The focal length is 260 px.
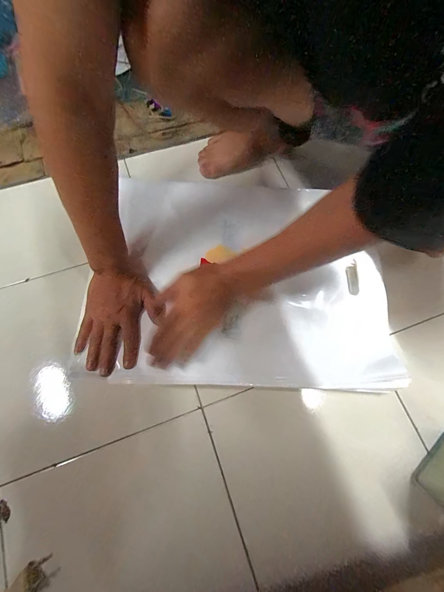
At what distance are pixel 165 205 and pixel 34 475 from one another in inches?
18.80

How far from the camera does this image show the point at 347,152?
0.533 metres

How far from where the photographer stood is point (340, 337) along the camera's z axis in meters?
0.417

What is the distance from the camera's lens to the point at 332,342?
415 mm

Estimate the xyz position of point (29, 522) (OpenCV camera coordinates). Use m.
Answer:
(-0.261, 0.307, 0.354)

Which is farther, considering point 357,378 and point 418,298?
point 418,298

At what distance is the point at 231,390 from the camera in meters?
0.420

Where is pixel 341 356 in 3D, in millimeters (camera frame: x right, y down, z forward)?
(185, 94, 407)

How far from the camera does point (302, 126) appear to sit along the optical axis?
0.379m

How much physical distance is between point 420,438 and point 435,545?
5.04 inches

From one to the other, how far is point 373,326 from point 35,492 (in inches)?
22.14

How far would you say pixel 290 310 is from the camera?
428 millimetres

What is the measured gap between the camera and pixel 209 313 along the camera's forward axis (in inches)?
15.10

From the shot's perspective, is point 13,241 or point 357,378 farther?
point 13,241

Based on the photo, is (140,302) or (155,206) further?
(155,206)

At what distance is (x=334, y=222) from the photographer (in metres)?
0.280

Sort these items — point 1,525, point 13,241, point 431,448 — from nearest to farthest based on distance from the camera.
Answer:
point 1,525
point 431,448
point 13,241

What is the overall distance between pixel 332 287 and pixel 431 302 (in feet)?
0.705

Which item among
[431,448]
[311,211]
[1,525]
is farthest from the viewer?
[431,448]

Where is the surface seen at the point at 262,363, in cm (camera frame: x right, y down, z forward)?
(6.3, 10.6, 40.8)

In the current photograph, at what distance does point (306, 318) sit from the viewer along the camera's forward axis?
42.5 centimetres

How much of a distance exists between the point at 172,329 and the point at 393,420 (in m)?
0.373

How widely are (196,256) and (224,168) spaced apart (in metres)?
0.209
